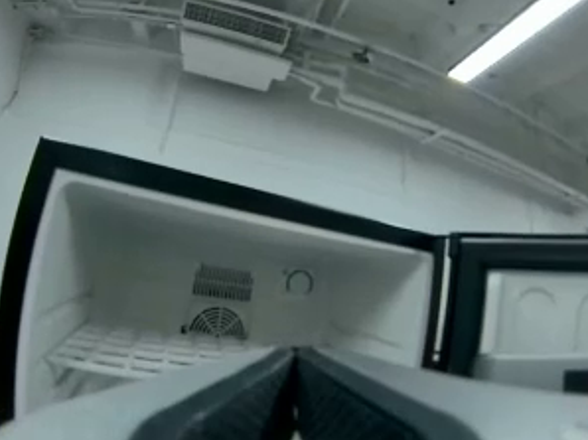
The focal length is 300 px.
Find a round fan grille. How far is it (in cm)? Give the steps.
Pixel: (214, 324)
Opposite edges: (192, 319), (243, 324)
Apparent size = sqrt((243 - 192)^2 + (324 - 319)^2) = 51 px
True size: about 7.8 cm
Distance from the camera = focal length * true size / apparent size = 300 * 7.8 / 51 = 45.9 cm
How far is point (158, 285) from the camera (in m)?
0.409
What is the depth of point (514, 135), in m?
3.288
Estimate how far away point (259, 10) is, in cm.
204.3
